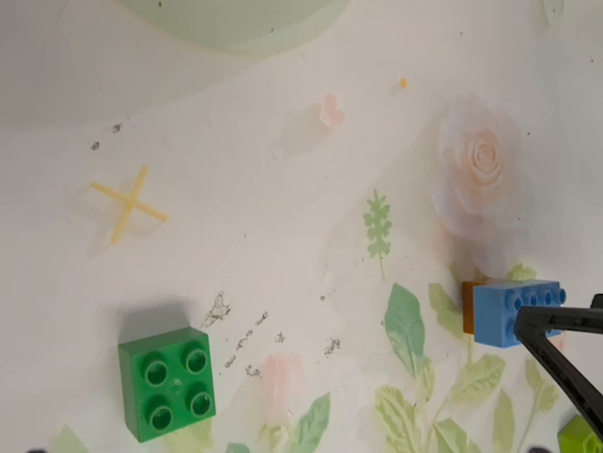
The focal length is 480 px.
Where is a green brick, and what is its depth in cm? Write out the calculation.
Pixel: (169, 383)
Opposite edges: (122, 389), (213, 379)
Span in the image = √((213 − 122)² + (389 − 379)²) = 92 px
Real span ≈ 3.4 cm
Depth = focal length × real span ÷ span in the image = 480 × 3.4 ÷ 92 = 17.7 cm
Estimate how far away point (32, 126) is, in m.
0.180
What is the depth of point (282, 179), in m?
0.241
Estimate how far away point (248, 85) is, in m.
0.232
